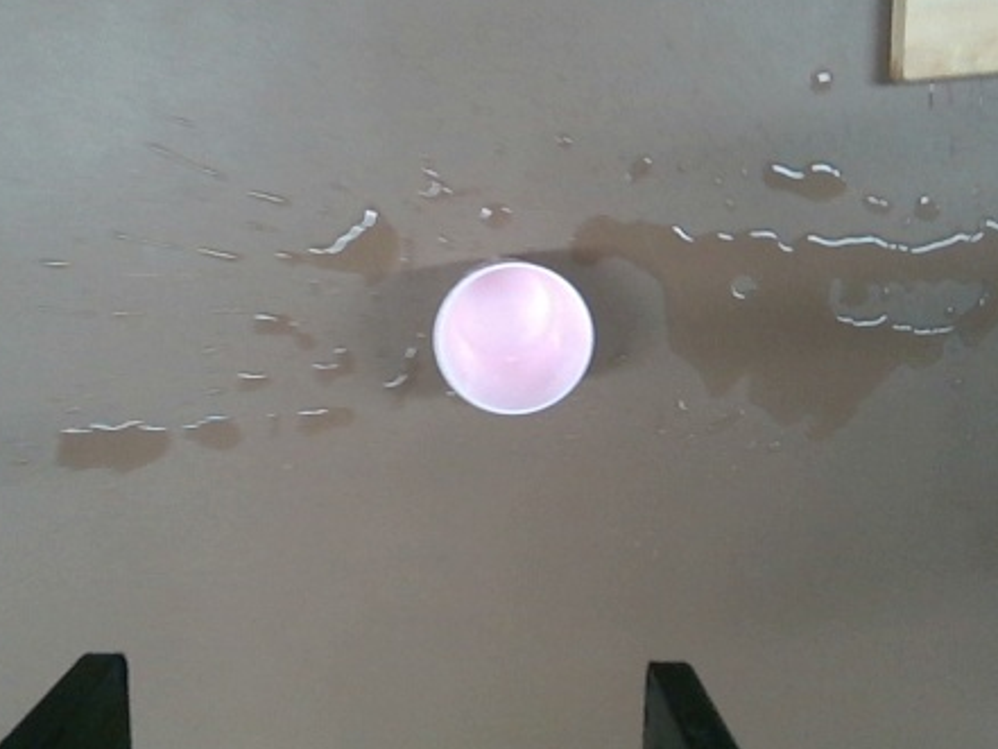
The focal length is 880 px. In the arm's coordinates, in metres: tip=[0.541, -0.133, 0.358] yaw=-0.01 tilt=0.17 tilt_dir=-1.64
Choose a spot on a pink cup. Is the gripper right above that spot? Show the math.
Pink cup: pixel (514, 324)
Where the gripper would land: (431, 326)
Offset right in the picture ≈ 0.047 m
Offset up in the picture ≈ 0.006 m
Picture right, in the arm's axes = (cos(yaw), sin(yaw)) = (cos(-0.01), sin(-0.01)) = (1.000, -0.010)
Picture up, in the arm's axes = (-sin(yaw), cos(yaw)) = (0.010, 1.000)
Move = offset right · picture right + offset up · picture up = 0.047 · (1.000, -0.010) + 0.006 · (0.010, 1.000) = (0.047, 0.006) m
Goal = tip + move = (0.541, -0.133) + (0.047, 0.006) = (0.588, -0.127) m
Distance to move = √(0.047² + 0.006²) = 0.047 m
Lined up (within 0.02 m)? 0.047 ≥ 0.02, so no
